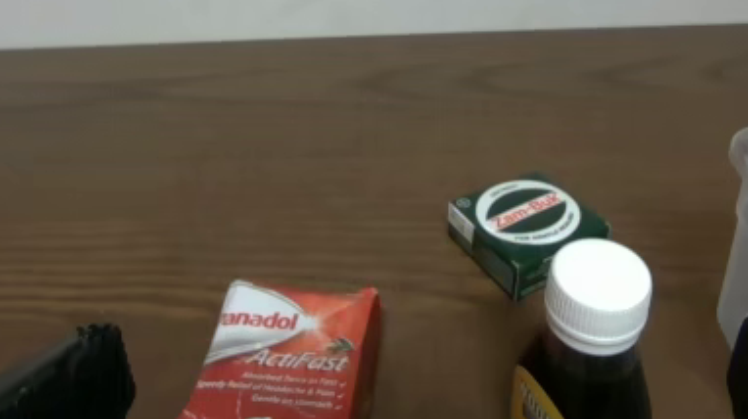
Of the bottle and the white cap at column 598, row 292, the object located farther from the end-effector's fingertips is the bottle.
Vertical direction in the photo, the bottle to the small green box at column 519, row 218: up.
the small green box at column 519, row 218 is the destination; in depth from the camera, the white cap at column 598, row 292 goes farther
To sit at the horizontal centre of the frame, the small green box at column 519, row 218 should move left.
